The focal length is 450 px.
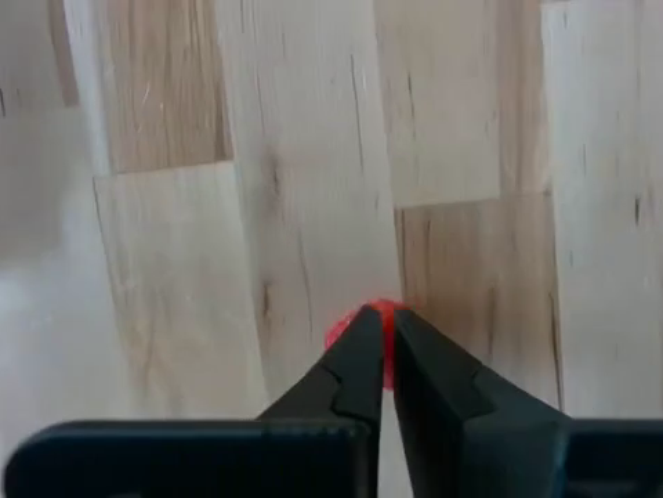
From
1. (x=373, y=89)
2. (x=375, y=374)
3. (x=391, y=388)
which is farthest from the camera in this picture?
(x=373, y=89)

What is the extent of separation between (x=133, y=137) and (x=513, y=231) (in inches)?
4.37

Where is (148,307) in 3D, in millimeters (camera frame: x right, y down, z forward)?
(-55, 18, 137)

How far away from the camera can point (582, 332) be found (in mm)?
122

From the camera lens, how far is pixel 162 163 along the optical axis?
0.430 feet

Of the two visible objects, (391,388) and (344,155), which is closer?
(391,388)

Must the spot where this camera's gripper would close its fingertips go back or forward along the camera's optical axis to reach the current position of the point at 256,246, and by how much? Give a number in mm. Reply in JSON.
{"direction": "forward", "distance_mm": 22}

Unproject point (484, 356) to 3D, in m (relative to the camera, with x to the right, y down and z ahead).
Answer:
(0.044, 0.031, 0.126)

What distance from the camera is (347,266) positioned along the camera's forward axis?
0.128 meters

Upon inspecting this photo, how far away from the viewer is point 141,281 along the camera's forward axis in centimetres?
13.6

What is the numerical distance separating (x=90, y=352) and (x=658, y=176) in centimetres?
17.2

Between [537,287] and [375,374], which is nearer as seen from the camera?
[375,374]

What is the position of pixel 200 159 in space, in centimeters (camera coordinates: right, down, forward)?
(-3.7, -2.5, 12.9)

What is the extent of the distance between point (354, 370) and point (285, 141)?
7.5cm

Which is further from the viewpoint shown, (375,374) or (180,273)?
(180,273)

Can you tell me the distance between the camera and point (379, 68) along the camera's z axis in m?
0.121

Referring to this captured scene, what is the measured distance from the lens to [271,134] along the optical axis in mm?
126

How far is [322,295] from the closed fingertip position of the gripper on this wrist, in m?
0.028

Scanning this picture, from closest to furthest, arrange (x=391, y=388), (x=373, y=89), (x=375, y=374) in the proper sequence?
(x=375, y=374), (x=391, y=388), (x=373, y=89)

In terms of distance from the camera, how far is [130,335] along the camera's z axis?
13.8 cm

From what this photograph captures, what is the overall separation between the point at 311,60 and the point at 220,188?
4.4 cm

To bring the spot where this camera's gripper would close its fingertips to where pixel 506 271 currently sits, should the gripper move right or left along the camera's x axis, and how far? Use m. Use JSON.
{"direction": "right", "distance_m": 0.033}

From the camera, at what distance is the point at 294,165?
0.415 feet

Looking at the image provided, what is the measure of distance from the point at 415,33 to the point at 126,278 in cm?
10.8

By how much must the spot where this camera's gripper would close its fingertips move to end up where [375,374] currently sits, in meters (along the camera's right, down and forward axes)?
(-0.008, 0.000, -0.038)

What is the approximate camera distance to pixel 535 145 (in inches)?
4.64

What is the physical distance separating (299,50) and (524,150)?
0.067 m
